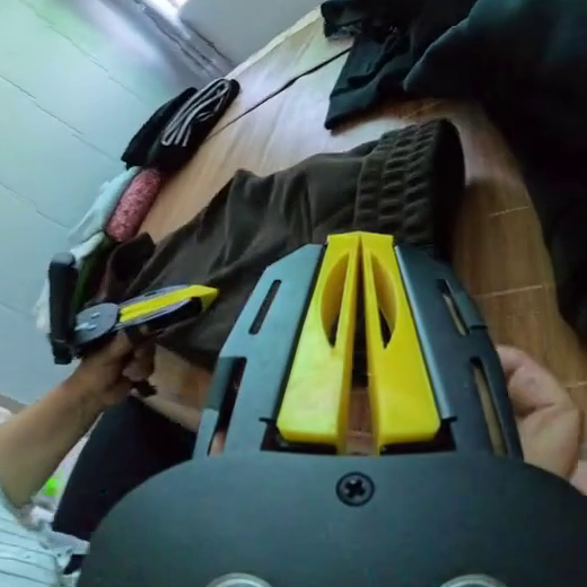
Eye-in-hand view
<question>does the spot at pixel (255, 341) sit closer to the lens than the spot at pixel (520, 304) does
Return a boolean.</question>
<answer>True</answer>
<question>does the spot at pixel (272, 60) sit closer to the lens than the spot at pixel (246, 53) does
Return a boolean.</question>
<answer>True</answer>
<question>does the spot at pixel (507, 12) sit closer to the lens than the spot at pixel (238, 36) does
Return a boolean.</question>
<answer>True</answer>
